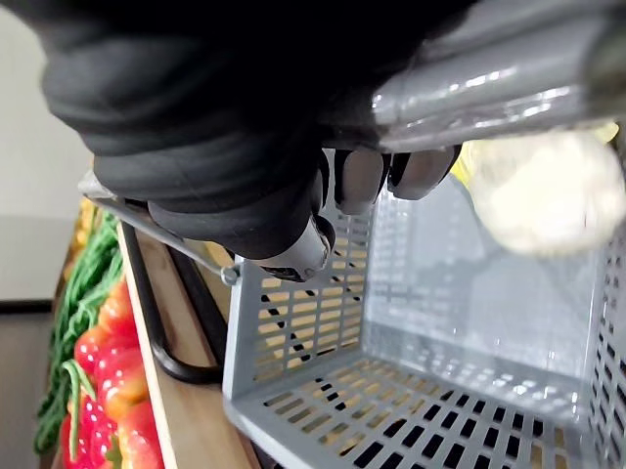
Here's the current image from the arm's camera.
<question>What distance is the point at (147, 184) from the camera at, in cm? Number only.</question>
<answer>6.0</answer>
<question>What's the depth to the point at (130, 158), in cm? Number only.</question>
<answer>5.7</answer>
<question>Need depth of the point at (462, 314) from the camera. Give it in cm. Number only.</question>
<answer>31.2</answer>
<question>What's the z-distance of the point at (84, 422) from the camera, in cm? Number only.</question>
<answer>43.0</answer>
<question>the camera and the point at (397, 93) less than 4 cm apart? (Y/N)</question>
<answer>N</answer>
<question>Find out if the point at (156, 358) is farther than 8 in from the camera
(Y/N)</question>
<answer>Y</answer>
